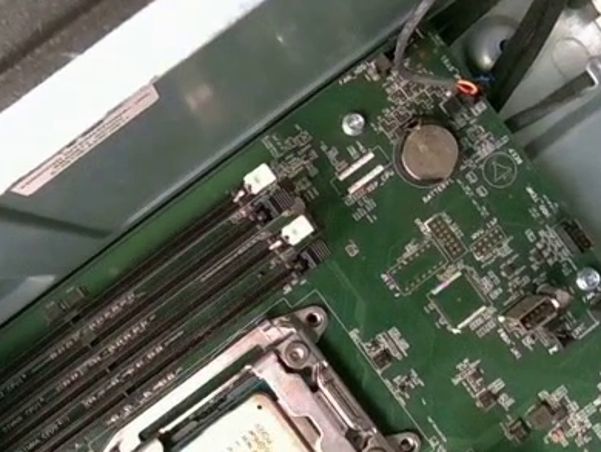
Q: Need depth of the point at (167,301) from the camera.
A. 33.9 cm
B. 55.5 cm
C. 90.9 cm
D. 20.7 cm
A: D
Q: The point at (450,54): more than 13 cm from the lens or not?
A. Yes
B. No
A: A
Q: what is distance between the point at (450,54) and the point at (251,275)
A. 4.9 cm
B. 10.6 cm
A: B
Q: How far away from the viewer does the point at (262,134) sit?
A. 36.0 cm
B. 21.5 cm
C. 12.9 cm
A: B
